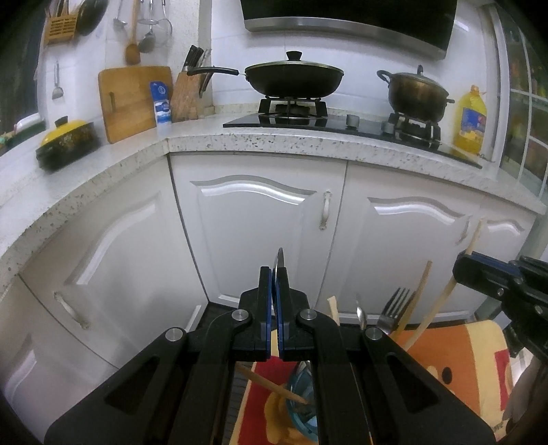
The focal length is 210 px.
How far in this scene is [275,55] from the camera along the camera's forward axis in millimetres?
738

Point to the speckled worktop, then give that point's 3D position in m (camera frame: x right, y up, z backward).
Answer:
(260,144), at (-0.021, 0.168, -0.422)

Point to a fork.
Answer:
[394, 305]

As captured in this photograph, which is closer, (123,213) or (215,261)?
(123,213)

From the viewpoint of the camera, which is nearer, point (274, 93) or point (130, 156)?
point (130, 156)

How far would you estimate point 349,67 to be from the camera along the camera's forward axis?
2.318 feet

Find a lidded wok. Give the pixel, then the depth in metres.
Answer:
[295,77], 0.486 metres

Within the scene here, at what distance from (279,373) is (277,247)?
1.241 feet

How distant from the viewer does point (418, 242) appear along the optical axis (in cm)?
49.4

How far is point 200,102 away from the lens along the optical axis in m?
0.76

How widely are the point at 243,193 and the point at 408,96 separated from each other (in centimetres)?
61.1

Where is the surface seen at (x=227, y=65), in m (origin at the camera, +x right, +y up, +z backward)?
(-0.212, 0.770, -0.793)

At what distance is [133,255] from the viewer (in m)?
0.42

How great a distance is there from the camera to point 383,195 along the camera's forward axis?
44.8cm

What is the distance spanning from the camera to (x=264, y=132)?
415 mm

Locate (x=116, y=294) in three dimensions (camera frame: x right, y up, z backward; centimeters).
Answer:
(-34.4, -15.7, -36.1)

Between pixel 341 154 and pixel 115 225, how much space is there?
1.621ft

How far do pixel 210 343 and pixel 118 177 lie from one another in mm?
403

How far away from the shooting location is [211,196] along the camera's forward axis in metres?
0.55

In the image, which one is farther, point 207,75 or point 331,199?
point 207,75
